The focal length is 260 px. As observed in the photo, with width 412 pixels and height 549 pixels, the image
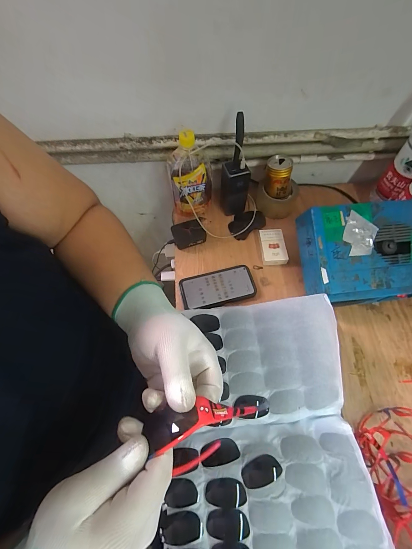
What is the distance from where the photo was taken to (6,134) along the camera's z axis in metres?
0.26

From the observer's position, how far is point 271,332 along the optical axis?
1.357 feet

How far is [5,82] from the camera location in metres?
0.50

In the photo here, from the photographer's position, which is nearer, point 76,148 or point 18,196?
point 18,196

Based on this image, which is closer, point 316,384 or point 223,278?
point 316,384

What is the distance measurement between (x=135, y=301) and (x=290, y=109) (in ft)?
2.04

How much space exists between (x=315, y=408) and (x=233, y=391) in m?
0.13

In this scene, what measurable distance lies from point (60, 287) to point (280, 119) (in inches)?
25.78

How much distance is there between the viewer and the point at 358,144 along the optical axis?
2.055 feet

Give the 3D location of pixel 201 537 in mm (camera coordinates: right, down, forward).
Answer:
(-6, 343, 314)

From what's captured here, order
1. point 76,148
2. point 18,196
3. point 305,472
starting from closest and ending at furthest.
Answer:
1. point 18,196
2. point 305,472
3. point 76,148

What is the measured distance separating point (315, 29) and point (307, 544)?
2.460 ft

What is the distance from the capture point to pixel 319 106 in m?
0.63

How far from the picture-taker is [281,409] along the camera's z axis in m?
0.38

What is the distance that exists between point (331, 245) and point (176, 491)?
48.9 centimetres

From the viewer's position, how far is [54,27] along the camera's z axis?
43.2 cm

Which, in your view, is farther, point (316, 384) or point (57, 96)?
point (57, 96)

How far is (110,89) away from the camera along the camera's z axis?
501 mm

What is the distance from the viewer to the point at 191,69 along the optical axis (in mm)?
541

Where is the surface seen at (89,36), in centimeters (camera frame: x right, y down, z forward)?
(-18.3, -37.4, 44.0)

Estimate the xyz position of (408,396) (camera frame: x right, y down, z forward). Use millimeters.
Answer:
(397, 242, 471)

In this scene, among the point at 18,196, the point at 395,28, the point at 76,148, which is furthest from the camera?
the point at 76,148

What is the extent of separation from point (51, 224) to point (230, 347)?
30.6cm
